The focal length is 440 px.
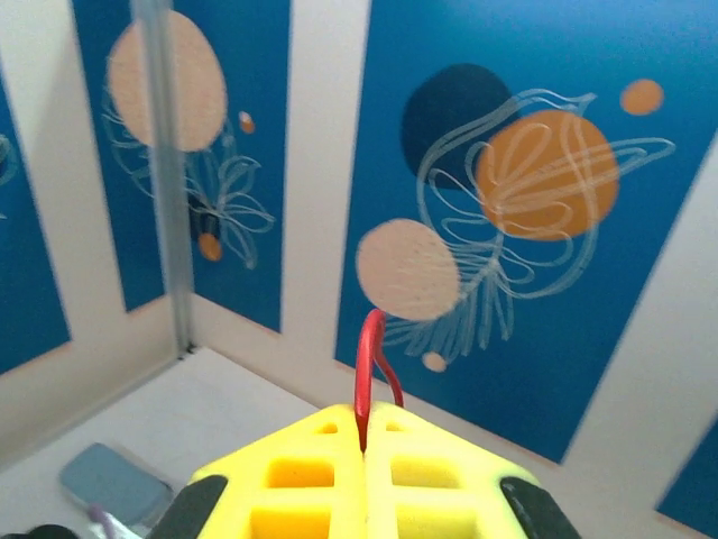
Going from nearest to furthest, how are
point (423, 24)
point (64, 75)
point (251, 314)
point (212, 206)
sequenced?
1. point (423, 24)
2. point (64, 75)
3. point (212, 206)
4. point (251, 314)

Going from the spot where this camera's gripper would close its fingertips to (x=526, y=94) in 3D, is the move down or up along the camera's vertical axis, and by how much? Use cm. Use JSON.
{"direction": "up", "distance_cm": 23.7}

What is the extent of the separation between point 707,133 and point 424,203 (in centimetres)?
32.0

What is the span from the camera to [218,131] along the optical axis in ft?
2.538

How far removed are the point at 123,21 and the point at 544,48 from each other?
0.639 m

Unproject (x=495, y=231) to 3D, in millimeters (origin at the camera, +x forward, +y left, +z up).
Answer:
(590, -185, 50)

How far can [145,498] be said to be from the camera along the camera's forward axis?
0.647 metres

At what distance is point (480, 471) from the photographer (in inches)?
2.56

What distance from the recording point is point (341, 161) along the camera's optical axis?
669 mm

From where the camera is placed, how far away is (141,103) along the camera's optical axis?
2.535ft

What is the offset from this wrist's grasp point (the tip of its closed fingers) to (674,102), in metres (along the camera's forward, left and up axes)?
(0.351, -0.323, 0.203)

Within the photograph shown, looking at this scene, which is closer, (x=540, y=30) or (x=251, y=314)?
(x=540, y=30)

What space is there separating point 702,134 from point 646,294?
0.609ft

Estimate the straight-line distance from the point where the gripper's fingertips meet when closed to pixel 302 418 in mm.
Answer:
819

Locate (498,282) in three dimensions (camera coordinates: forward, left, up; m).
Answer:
(0.612, -0.197, -0.018)

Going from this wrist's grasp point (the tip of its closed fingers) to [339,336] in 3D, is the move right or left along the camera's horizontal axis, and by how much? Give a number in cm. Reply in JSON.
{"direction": "left", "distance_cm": 3.3}

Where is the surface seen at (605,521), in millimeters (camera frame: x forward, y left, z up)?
(661, -376, -382)

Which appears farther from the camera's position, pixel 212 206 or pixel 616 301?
pixel 212 206

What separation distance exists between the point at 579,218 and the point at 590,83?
0.151 m

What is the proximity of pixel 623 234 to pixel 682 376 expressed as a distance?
0.195 m

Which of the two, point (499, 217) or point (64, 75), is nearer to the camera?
point (499, 217)

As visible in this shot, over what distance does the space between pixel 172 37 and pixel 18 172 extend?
0.330 m

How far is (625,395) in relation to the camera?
0.579 meters

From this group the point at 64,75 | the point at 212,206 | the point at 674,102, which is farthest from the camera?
the point at 212,206

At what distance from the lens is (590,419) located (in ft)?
2.021

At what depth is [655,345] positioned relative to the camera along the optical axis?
53.8 centimetres

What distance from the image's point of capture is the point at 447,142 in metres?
0.578
